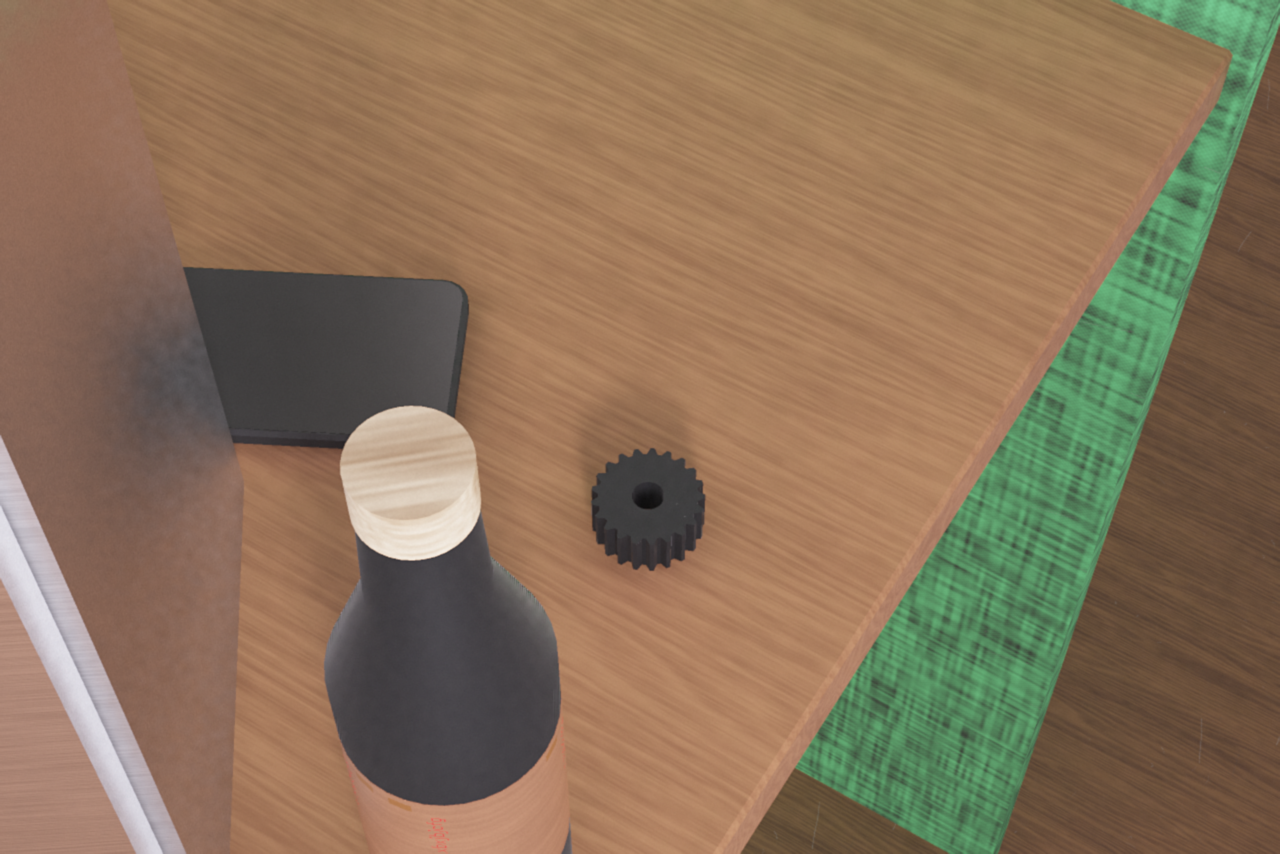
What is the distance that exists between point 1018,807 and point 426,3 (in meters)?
0.90

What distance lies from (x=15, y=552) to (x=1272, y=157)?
1639 millimetres

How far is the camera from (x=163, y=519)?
596 millimetres

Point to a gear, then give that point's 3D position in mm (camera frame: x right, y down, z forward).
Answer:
[654,493], at (5, 22, 735)

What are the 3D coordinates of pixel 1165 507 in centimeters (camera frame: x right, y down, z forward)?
(41.6, 6.4, 171.7)

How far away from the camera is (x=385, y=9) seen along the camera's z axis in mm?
877

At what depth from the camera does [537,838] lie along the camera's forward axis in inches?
23.65

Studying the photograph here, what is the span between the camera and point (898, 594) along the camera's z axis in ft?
2.45

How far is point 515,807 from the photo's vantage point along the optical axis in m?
0.57

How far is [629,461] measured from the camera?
0.73 meters

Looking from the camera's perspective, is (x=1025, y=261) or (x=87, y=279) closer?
(x=87, y=279)

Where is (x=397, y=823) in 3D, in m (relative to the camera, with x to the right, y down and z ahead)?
(-0.064, 0.105, 0.576)

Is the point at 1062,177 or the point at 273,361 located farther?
the point at 1062,177

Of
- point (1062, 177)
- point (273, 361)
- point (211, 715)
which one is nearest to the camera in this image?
point (211, 715)

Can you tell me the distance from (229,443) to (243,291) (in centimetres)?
8.4

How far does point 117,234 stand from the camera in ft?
1.82

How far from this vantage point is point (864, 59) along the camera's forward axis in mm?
861

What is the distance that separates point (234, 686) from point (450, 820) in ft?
0.53
